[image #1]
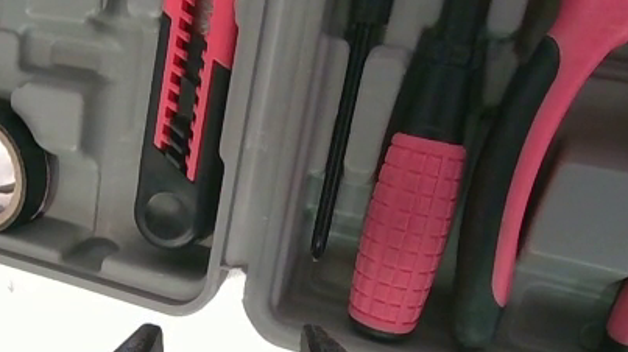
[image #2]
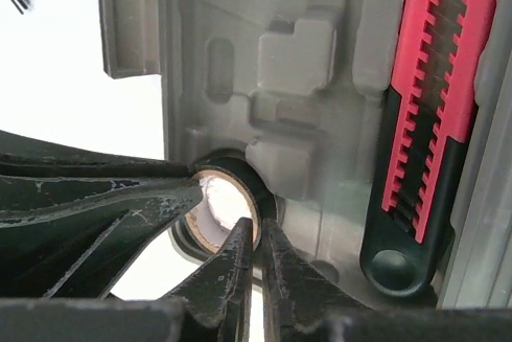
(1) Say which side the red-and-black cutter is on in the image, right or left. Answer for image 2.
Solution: Right.
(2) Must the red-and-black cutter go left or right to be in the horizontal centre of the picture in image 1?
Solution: Right.
